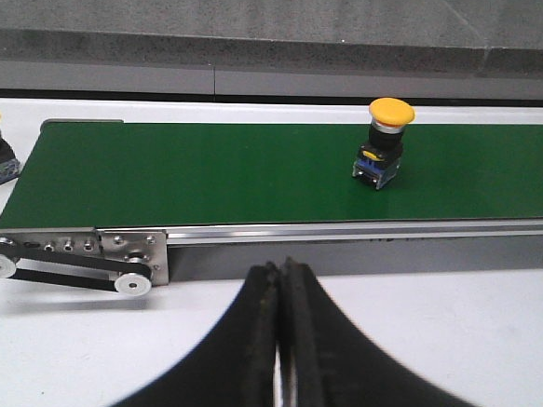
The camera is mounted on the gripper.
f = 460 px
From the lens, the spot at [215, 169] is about 0.42 meters away.
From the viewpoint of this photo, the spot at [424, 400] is 0.06 meters away.
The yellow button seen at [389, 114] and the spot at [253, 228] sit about 0.15 meters from each other.
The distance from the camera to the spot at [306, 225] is 0.38 meters.
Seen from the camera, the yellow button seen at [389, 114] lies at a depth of 0.38 meters.
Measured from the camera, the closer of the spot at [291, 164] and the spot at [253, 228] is the spot at [253, 228].
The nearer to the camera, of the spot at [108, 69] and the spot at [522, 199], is the spot at [522, 199].
